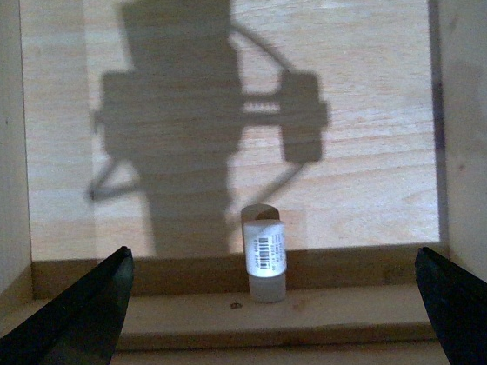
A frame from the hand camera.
> how far forward along the gripper's axis is the medicine bottle at x=265, y=262 relative to the finger tips
I need it in centimetres.
11
